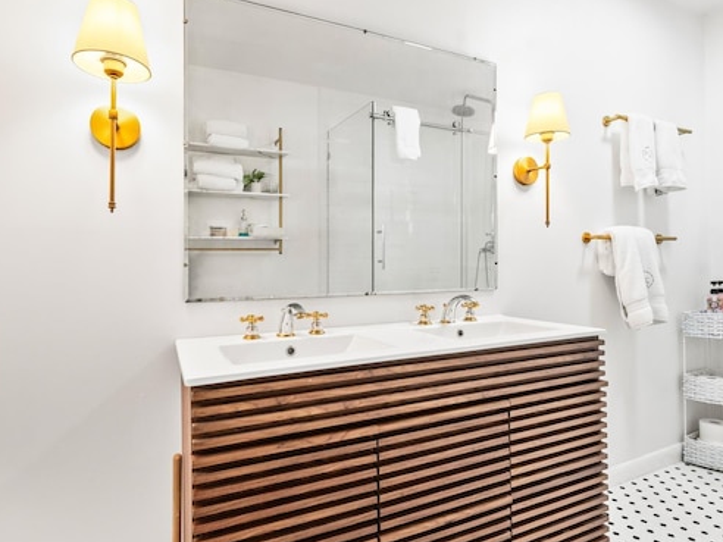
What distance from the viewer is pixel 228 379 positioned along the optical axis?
3.50 feet

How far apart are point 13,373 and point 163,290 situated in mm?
461

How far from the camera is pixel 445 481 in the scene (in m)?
1.36

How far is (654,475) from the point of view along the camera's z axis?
8.61 feet

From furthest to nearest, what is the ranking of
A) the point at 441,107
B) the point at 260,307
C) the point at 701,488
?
the point at 701,488 → the point at 441,107 → the point at 260,307

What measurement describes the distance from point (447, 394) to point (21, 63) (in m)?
1.53

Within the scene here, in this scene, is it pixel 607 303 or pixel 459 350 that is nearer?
pixel 459 350

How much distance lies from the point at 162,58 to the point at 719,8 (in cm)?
321

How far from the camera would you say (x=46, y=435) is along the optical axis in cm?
138

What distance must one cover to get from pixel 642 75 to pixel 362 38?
5.86 feet

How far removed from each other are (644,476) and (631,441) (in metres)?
0.23

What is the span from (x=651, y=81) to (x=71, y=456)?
326cm

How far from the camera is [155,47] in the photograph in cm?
151

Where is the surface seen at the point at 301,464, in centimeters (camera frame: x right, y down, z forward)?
(-14, 47, 115)

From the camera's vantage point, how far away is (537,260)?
7.45ft

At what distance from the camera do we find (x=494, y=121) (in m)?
2.14

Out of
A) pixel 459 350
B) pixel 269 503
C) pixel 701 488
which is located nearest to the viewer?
pixel 269 503

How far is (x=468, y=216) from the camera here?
2092mm

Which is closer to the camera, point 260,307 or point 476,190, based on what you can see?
point 260,307

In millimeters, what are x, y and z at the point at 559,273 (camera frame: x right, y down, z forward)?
(963, 16, 2337)

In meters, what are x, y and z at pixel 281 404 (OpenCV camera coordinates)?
(-0.19, 0.32, 1.12)

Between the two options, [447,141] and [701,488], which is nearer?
[447,141]

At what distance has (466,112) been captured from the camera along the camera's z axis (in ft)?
6.85
